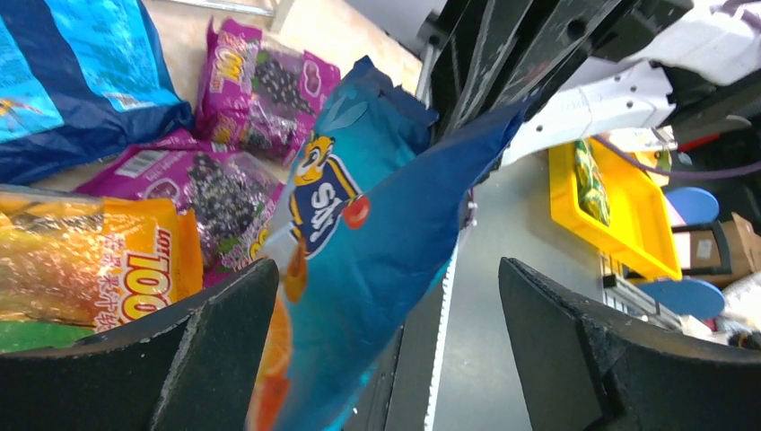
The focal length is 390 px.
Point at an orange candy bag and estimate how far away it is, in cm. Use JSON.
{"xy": [101, 262], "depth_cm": 23.3}
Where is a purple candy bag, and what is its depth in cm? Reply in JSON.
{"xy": [267, 84], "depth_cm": 40.3}
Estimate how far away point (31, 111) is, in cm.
28.7
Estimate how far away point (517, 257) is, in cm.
64.8
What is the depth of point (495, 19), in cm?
15.3
